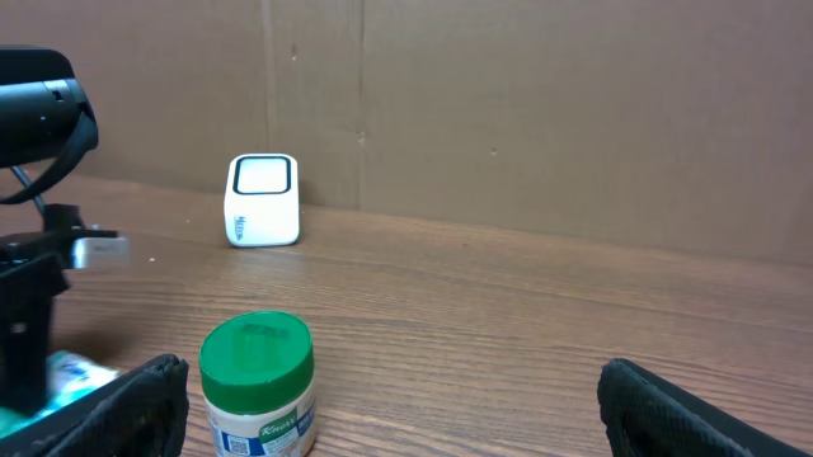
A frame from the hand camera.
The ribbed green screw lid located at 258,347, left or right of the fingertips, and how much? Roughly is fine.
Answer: 9 cm to the left
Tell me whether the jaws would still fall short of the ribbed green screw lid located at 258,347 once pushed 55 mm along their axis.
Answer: yes
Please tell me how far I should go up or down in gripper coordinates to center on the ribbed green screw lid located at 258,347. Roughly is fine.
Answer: 10 cm down
